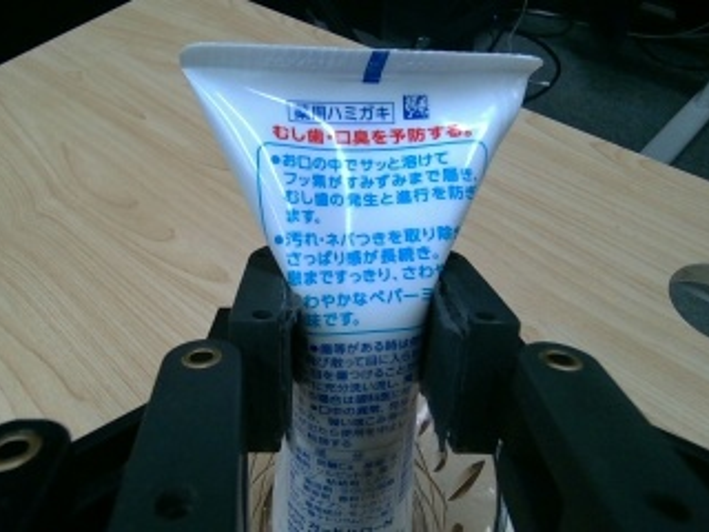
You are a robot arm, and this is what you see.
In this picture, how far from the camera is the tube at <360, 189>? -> 83 mm
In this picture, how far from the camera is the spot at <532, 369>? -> 72 mm
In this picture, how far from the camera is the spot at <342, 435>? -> 89 mm
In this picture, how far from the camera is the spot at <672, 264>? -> 271 mm
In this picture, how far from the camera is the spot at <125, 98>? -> 373 mm
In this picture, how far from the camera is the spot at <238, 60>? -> 79 mm
